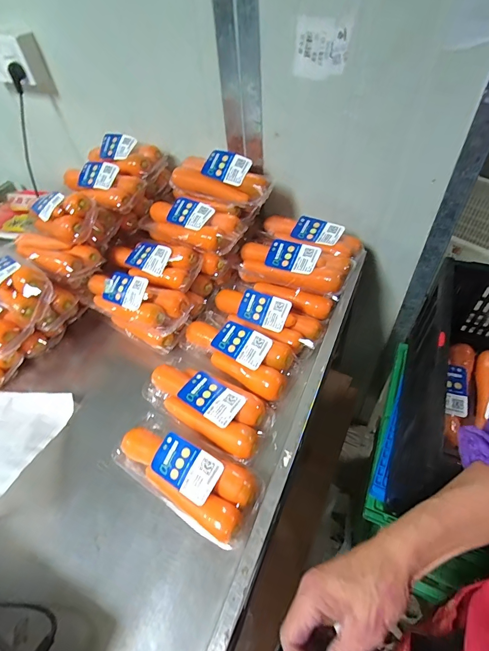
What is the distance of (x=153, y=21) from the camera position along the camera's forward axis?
0.709 meters

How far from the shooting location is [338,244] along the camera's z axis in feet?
2.323

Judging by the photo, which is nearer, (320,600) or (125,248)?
(320,600)

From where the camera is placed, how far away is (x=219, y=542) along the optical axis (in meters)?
0.459

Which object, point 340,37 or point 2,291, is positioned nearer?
point 340,37

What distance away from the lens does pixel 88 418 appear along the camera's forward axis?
24.70 inches

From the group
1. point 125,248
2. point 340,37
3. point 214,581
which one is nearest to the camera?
point 214,581

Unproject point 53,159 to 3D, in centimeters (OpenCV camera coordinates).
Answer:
(-54.4, -47.3, 101.4)

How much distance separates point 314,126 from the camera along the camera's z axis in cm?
69.1

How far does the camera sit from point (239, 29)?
619mm

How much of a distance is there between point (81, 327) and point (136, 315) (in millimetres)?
196

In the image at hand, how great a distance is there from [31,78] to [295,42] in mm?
622

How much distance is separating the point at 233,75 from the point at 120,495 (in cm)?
76.2

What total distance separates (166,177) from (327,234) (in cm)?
41.0

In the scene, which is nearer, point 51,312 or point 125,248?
point 51,312

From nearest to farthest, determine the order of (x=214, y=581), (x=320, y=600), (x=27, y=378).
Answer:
(x=320, y=600)
(x=214, y=581)
(x=27, y=378)

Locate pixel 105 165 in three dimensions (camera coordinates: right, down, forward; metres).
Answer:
(-0.298, -0.343, 0.764)

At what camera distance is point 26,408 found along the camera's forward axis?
62.9cm

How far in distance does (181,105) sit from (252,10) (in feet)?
0.879

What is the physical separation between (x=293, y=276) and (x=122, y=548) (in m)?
0.506

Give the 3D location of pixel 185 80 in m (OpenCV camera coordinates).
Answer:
(-0.126, -0.522, 0.758)

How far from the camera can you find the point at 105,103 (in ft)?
2.892

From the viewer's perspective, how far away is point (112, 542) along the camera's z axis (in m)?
0.488
